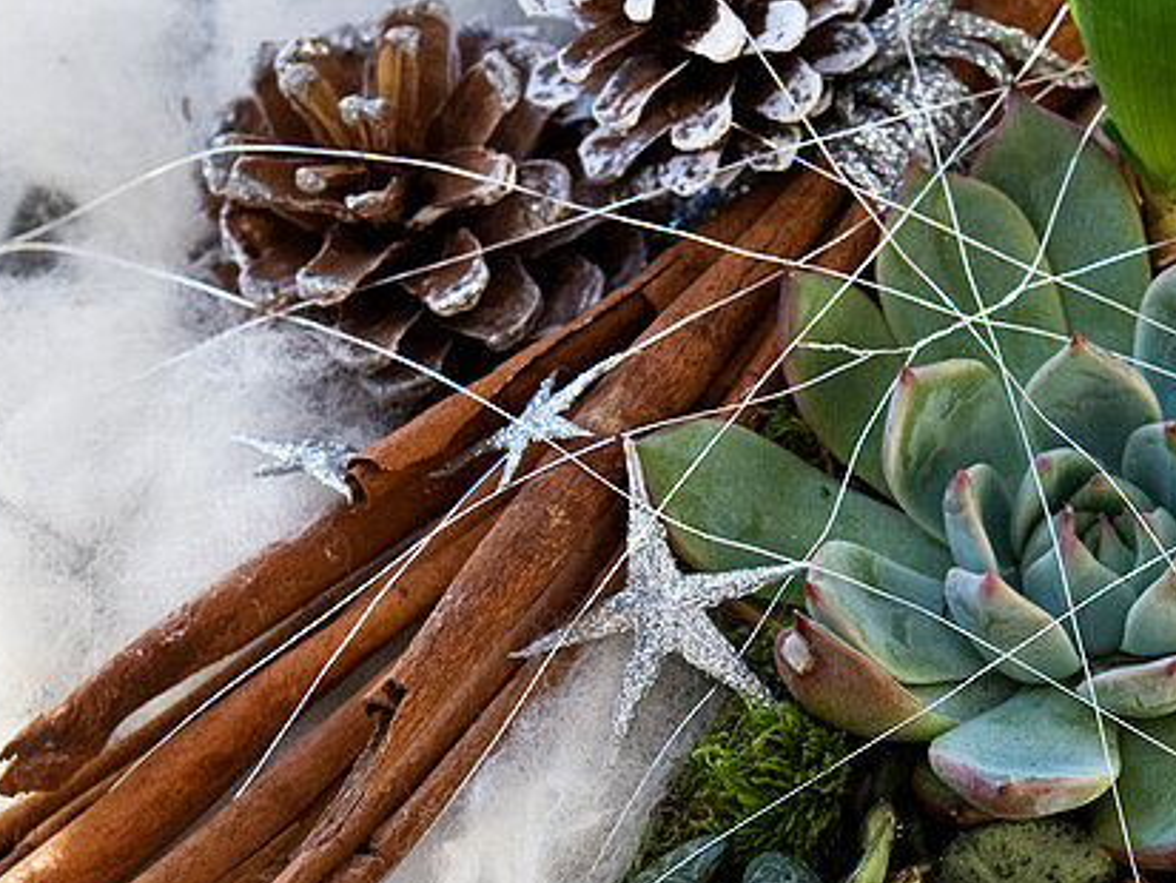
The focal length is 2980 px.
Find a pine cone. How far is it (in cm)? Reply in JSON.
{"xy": [405, 195], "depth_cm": 42.0}
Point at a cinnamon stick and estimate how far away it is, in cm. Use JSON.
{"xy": [334, 539], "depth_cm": 40.7}
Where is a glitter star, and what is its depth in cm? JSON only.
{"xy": [664, 613], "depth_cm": 39.4}
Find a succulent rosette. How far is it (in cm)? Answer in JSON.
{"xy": [1120, 502], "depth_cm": 38.5}
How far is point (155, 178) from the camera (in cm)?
45.5
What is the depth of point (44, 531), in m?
0.429
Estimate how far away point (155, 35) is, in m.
0.472
